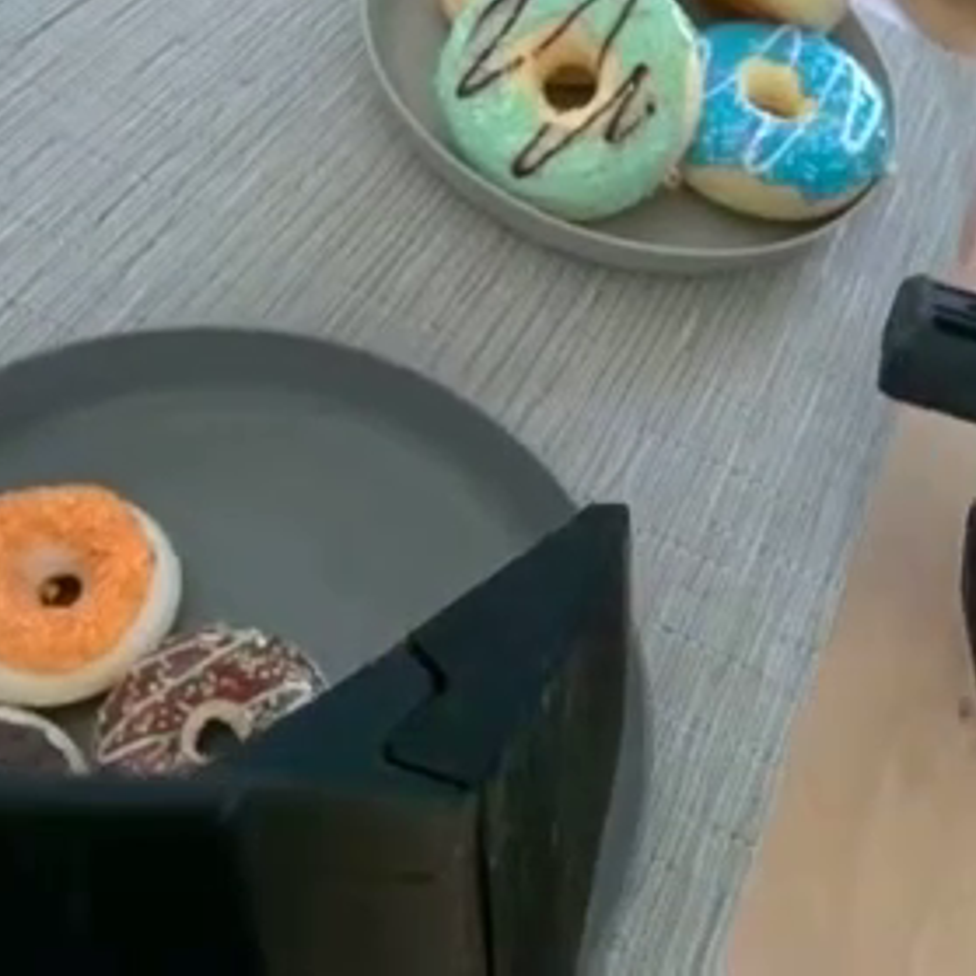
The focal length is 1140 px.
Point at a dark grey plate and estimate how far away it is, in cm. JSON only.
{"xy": [676, 236], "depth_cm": 38.8}
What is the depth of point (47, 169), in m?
0.34
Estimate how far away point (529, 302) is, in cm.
36.5
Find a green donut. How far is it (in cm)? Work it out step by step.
Pixel: (568, 15)
Opposite edges: (455, 22), (689, 139)
Size in the image = √((689 − 455)² + (139 − 22)²) = 262 px
Actual size ≈ 8.3 cm
Distance = focal length × actual size ÷ size in the image = 1140 × 8.3 ÷ 262 = 36.1 cm
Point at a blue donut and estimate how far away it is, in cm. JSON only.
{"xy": [795, 131], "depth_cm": 38.9}
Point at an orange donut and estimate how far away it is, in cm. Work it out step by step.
Pixel: (57, 578)
Opposite edges: (52, 488), (52, 704)
Size in the image = 704 − 488 = 216 px
Actual size ≈ 4.9 cm
Distance = focal length × actual size ÷ size in the image = 1140 × 4.9 ÷ 216 = 25.9 cm
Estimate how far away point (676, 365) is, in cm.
36.8
